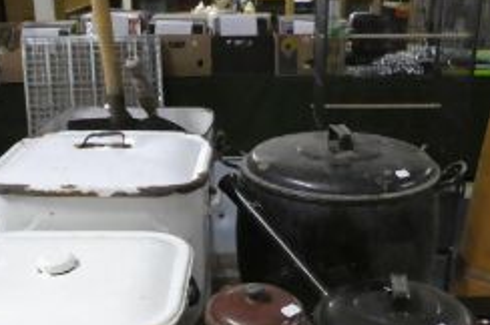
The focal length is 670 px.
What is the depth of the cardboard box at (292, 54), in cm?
424.6
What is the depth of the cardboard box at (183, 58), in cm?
409.4
